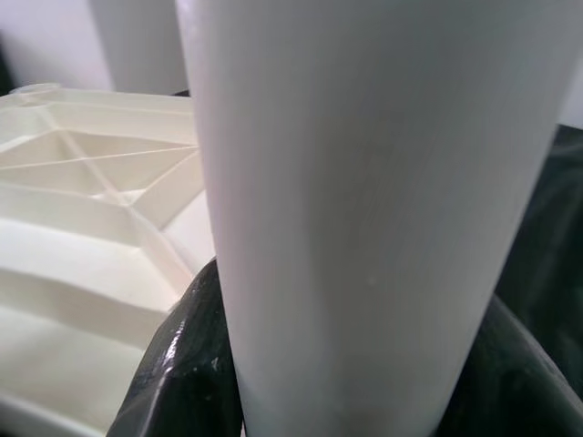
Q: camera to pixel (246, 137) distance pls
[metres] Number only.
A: 0.051
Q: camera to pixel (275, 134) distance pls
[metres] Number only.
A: 0.049
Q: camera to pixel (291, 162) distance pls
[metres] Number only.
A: 0.050
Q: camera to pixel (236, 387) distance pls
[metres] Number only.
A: 0.061
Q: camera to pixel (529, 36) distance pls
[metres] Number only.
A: 0.042
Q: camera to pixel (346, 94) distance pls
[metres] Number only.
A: 0.045
